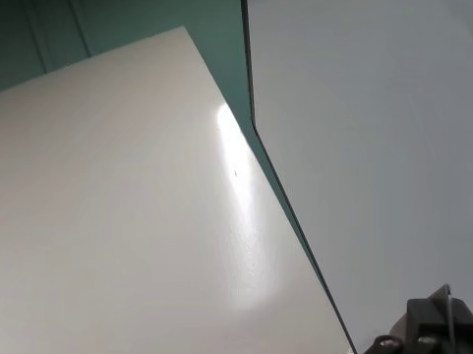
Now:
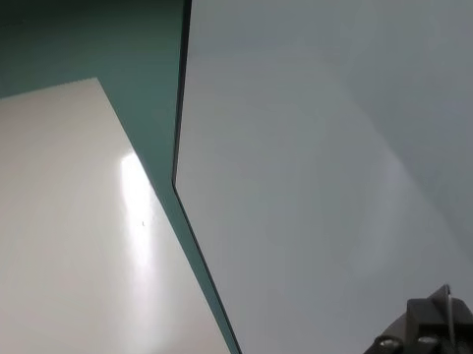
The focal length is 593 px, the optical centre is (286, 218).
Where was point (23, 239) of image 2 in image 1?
[120, 195]
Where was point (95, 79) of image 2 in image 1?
[183, 27]
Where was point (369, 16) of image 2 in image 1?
out of view
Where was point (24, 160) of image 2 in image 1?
[117, 117]
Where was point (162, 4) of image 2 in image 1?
out of view
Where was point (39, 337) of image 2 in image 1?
[139, 292]
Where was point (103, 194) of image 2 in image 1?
[195, 145]
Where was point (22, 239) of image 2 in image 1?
[119, 195]
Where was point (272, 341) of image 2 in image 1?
[364, 293]
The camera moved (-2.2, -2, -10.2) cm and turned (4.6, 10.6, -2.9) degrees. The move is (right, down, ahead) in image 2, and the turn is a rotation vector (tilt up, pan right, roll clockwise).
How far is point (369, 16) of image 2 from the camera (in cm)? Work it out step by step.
Match in image 1: out of view, so can't triangulate
Estimated depth ≈ 33.6 cm
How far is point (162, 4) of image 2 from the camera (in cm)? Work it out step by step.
Match in image 1: out of view, so can't triangulate
Estimated depth ≈ 205.0 cm
